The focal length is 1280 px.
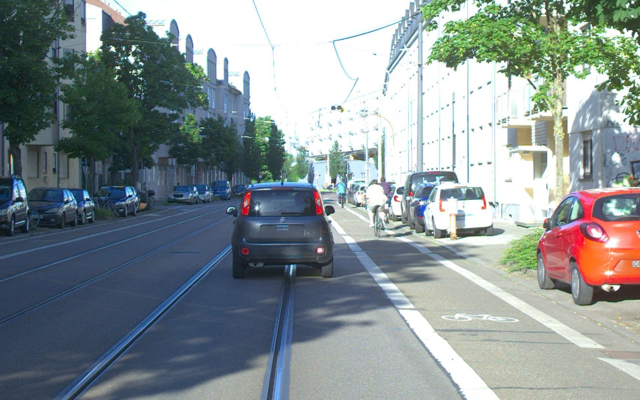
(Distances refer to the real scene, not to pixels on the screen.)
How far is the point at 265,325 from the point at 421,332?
163cm

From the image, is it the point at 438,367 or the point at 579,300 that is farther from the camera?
the point at 579,300

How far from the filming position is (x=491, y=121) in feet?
169

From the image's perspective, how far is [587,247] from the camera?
16552 mm

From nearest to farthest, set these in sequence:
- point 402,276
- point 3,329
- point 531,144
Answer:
point 3,329 < point 402,276 < point 531,144

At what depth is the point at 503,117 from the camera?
4886 cm

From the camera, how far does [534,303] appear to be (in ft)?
54.5

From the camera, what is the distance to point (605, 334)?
13502 mm

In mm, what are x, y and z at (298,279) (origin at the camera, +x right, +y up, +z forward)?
(-335, -1240, 20129)

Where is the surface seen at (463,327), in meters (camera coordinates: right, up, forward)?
(1.52, -1.35, 13.61)

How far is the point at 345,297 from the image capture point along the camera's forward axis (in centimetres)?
1639

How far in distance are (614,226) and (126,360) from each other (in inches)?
307

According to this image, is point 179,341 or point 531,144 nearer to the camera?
point 179,341

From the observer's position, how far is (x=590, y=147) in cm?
3422

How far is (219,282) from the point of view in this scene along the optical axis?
61.5 ft

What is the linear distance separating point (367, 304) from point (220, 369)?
5.40 m

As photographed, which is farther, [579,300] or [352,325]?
[579,300]

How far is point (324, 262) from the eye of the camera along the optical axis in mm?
19908

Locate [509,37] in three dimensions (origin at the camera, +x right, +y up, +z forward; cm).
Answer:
(324, 278, 2194)

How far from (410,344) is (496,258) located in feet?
45.7

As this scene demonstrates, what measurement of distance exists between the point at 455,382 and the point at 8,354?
397 cm

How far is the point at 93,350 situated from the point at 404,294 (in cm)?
663

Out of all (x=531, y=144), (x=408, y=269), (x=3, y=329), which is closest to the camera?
(x=3, y=329)
